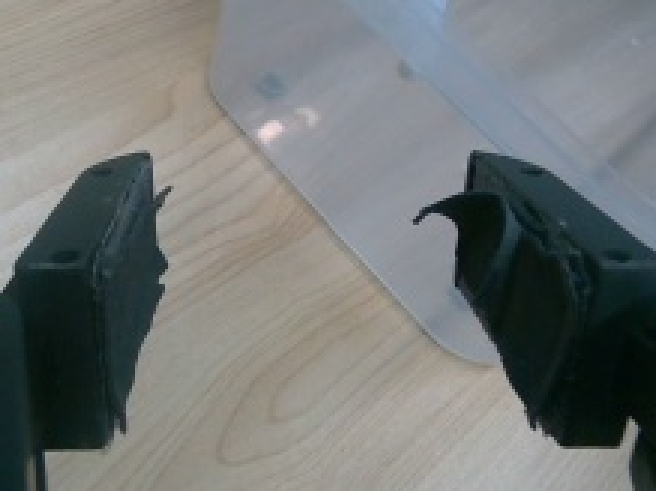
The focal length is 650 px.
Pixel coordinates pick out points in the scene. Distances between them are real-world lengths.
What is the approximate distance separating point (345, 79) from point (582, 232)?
0.135 m

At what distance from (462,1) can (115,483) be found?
0.958 ft

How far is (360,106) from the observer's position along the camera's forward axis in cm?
21.0

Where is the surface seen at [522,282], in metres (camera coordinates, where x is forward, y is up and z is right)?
(0.095, -0.005, 0.027)

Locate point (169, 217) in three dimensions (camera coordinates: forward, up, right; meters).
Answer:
(0.236, 0.011, -0.059)

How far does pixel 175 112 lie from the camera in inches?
10.19

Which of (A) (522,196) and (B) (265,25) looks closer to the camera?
(A) (522,196)

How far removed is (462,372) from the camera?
0.799 ft

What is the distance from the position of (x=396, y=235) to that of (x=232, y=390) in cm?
7.7

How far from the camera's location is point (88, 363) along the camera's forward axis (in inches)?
3.04

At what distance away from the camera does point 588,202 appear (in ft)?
0.314

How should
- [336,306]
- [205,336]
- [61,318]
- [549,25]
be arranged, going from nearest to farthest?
[61,318], [205,336], [336,306], [549,25]

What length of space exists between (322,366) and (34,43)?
0.570 feet

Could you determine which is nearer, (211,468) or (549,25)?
(211,468)

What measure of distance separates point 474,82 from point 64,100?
161 mm

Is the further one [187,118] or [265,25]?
[187,118]

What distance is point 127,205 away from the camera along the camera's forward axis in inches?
3.53

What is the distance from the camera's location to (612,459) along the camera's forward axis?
0.246 m

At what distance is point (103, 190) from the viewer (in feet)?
0.305

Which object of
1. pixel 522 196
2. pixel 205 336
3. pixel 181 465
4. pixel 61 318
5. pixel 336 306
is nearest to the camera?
pixel 61 318

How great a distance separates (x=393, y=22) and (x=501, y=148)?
4.4cm

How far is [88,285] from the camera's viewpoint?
7.4 centimetres

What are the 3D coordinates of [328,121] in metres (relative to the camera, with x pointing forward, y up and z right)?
(0.224, 0.043, 0.000)
